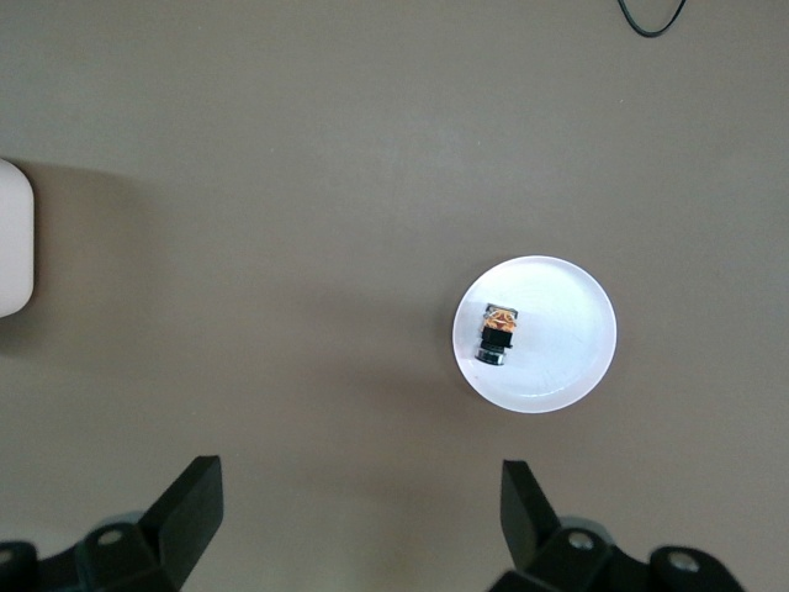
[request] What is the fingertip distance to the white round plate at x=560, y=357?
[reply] Approximately 44.7 cm.
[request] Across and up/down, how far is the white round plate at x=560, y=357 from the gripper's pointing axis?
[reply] 20.6 cm to the right, 5.6 cm down.
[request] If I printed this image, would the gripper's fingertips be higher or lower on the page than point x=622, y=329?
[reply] Lower.
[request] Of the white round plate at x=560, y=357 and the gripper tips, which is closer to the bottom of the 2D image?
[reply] The gripper tips.
